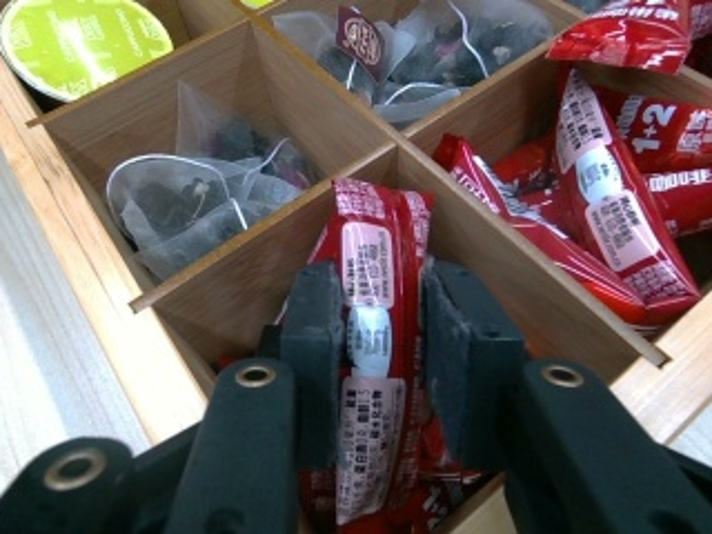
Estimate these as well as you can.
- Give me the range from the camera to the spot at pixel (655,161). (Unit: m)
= 0.125
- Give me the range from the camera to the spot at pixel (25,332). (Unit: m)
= 0.177
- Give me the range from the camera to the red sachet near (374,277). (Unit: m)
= 0.079
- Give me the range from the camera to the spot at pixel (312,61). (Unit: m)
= 0.132
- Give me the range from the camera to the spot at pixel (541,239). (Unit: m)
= 0.108
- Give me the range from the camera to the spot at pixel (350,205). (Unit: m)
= 0.092
